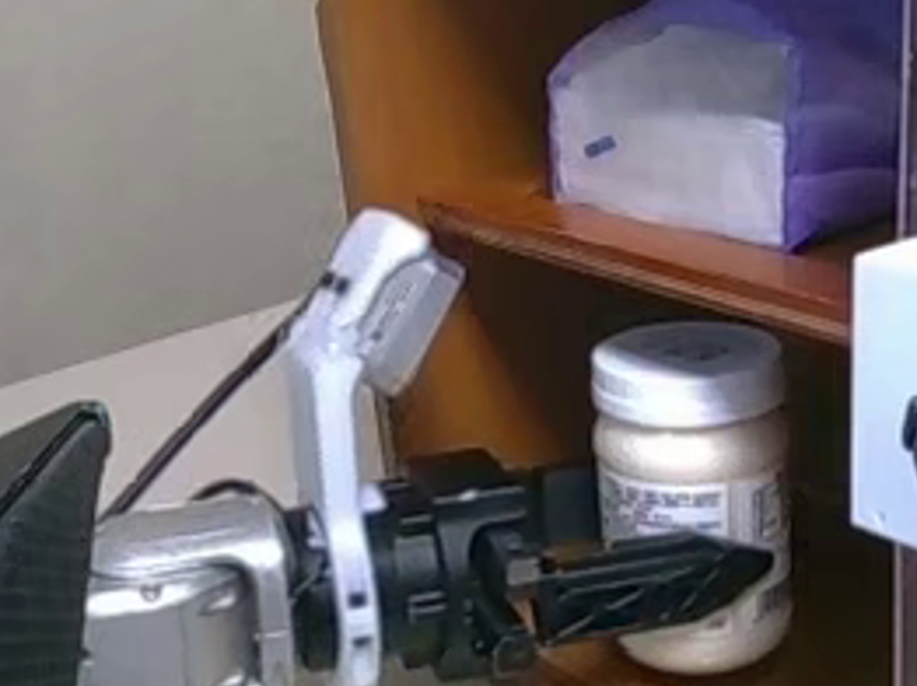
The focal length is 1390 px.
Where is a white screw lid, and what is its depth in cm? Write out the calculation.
Location: (691, 372)
Endpoints: (593, 376), (782, 376)
Size in the image = 782 - 593 = 189 px
Physical size: about 4.9 cm
Depth = focal length * physical size / size in the image = 1390 * 4.9 / 189 = 36.0 cm
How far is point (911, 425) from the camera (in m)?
0.113
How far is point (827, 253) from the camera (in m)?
0.326
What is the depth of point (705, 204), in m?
0.353
